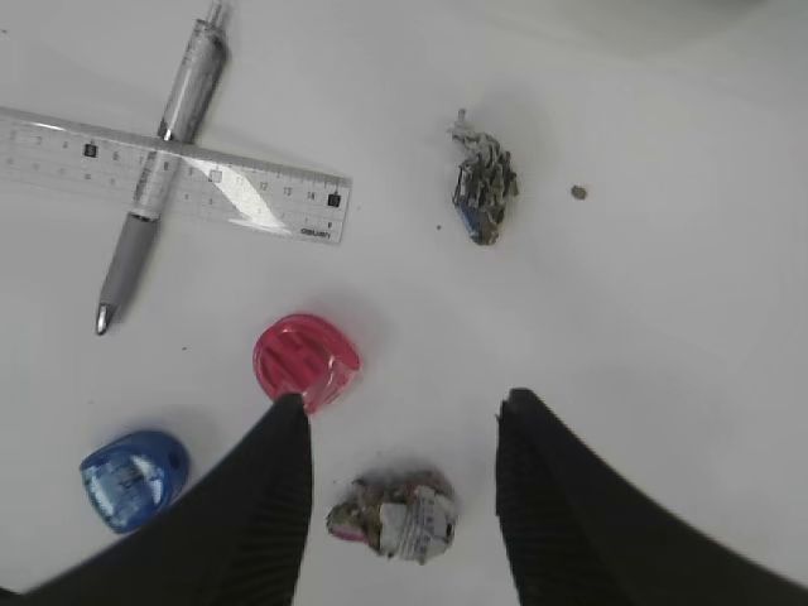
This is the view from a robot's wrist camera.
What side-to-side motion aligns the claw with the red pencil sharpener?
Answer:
3.8 cm to the left
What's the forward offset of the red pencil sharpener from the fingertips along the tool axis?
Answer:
12.3 cm
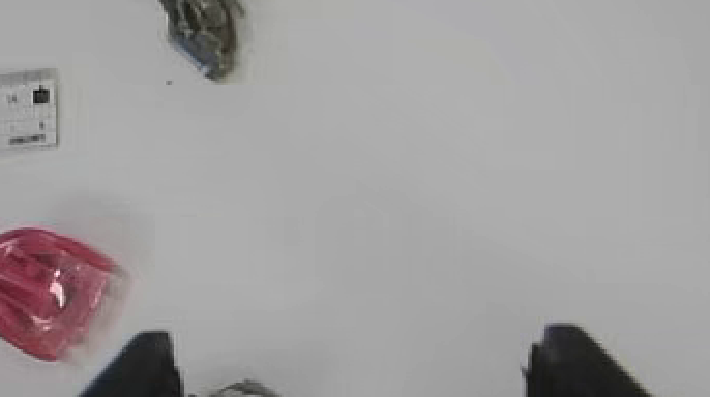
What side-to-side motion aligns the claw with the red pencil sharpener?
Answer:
9.7 cm to the left
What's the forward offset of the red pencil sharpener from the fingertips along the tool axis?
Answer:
18.2 cm
